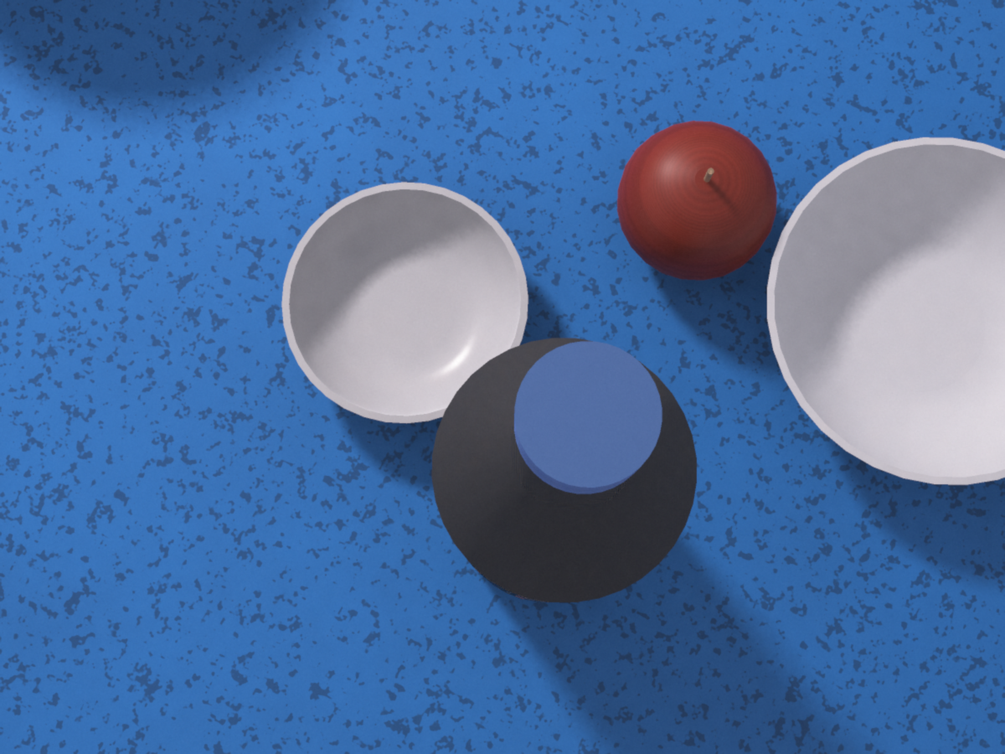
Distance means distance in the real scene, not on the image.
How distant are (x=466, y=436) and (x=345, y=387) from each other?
20.6cm

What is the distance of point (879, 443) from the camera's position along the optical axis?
558mm

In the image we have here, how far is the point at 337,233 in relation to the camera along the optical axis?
576 mm

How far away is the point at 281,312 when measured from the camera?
1.930ft

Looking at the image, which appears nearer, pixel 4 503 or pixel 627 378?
pixel 627 378

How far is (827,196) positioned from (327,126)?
0.217 meters

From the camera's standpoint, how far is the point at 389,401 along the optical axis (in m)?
0.569

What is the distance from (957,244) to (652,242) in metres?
0.141

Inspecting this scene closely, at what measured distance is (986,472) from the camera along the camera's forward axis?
1.765 ft

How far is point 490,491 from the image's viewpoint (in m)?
0.354

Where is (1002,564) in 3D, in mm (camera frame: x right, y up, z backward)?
(209, -78, -570)

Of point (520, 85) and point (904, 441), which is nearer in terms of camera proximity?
point (904, 441)

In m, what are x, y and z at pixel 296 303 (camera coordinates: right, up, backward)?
(-0.086, 0.030, -0.567)

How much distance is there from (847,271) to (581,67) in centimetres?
14.7

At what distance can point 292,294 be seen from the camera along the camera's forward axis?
56.4 centimetres

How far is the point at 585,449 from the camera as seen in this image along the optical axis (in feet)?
0.905
